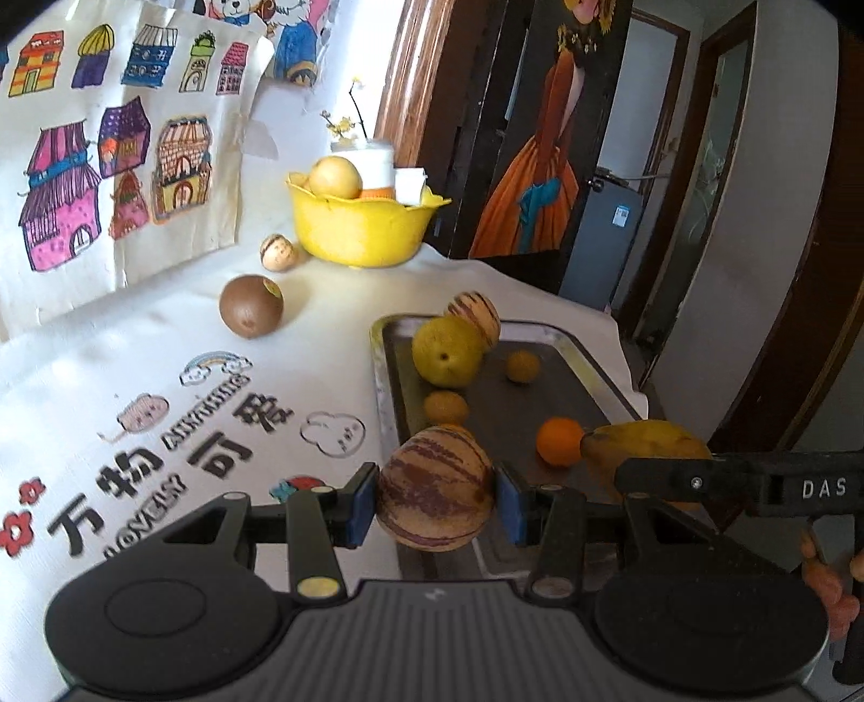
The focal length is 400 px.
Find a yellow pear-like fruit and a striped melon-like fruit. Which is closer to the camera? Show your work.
Yellow pear-like fruit: at (607, 447), depth ≈ 18.1 cm
Striped melon-like fruit: at (436, 498), depth ≈ 13.0 cm
Depths: 13.0 < 18.1
Closer to the camera: striped melon-like fruit
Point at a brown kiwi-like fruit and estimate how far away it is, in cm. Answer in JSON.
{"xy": [250, 301], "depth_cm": 29.0}
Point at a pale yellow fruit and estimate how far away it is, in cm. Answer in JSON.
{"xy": [334, 176], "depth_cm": 38.5}
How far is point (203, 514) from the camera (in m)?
0.083
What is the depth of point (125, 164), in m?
0.227
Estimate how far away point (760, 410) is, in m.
0.717
